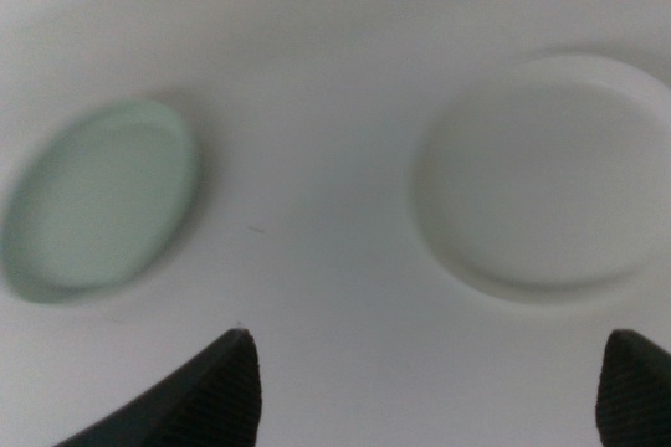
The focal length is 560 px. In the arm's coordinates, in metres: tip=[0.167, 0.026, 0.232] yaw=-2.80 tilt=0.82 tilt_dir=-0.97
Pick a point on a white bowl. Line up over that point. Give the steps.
White bowl: pixel (566, 174)
Spot straight below the gripper: (515, 441)
Offset right in the picture ≈ 0.046 m
Offset up in the picture ≈ 0.165 m
Picture right, in the arm's axes = (cos(yaw), sin(yaw)) = (cos(-2.80), sin(-2.80)) = (-0.942, -0.335)
Picture up, in the arm's axes = (-sin(yaw), cos(yaw)) = (0.335, -0.942)
Move = offset right × picture right + offset up × picture up = 0.046 × (-0.942, -0.335) + 0.165 × (0.335, -0.942) = (0.012, -0.171) m
Target = tip + move = (0.167, 0.026) + (0.012, -0.171) = (0.179, -0.145) m
Distance to move = √(0.012² + (-0.171)²) = 0.171 m
Lined up already (within 0.02 m)? 0.171 ≥ 0.02, so no
